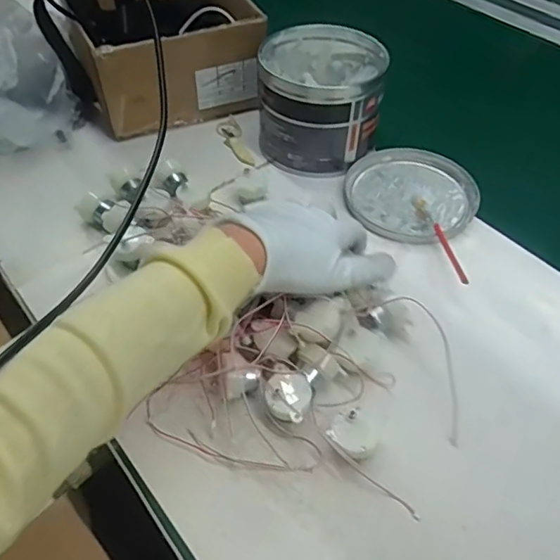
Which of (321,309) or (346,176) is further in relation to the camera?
(346,176)

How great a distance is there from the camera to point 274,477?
352 mm

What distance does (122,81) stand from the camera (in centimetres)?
53.8

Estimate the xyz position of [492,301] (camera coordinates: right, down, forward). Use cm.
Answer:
(17.5, 1.8, 43.8)

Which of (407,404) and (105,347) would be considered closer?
(105,347)

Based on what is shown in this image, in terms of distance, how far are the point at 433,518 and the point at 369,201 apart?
11.80 inches

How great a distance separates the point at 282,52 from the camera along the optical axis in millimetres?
572

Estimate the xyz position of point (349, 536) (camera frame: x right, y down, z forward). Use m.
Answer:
(0.043, 0.158, 0.328)

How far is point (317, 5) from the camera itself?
110.9 cm

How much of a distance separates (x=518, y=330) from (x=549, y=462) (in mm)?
104

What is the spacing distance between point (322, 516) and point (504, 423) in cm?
14.6

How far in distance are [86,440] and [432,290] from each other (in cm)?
28.5

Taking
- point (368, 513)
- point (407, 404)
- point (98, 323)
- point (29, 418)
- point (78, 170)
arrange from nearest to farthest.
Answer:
point (29, 418) < point (98, 323) < point (368, 513) < point (407, 404) < point (78, 170)

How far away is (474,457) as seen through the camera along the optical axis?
0.361 metres

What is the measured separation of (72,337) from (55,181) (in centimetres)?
31.0

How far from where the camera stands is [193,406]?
38.1 cm

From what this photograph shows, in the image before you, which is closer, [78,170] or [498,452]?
[498,452]

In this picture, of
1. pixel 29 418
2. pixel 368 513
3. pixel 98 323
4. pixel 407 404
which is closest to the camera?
pixel 29 418

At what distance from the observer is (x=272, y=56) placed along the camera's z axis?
56.1 cm

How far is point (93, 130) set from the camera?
1.957 feet

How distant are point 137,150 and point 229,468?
0.366 metres

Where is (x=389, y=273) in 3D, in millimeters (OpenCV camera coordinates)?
(87, -5, 424)

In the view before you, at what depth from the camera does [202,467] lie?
13.93 inches
